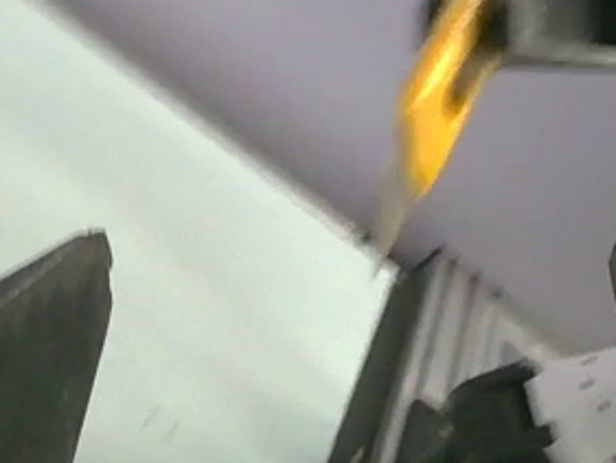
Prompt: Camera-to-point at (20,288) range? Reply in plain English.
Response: From the lens, the point at (20,288) is about 11.5 centimetres away.

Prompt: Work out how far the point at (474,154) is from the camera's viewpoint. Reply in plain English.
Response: The scene depth at the point at (474,154) is 84.3 centimetres.

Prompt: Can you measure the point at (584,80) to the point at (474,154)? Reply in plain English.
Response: As the crow flies, the point at (584,80) to the point at (474,154) is 13.4 centimetres.

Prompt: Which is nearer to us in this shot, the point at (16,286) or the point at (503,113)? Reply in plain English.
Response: Weighing the point at (16,286) against the point at (503,113) for camera distance, the nearer is the point at (16,286).

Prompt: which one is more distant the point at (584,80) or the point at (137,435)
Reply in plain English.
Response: Of the pair the point at (584,80) and the point at (137,435), the one farther out is the point at (584,80).

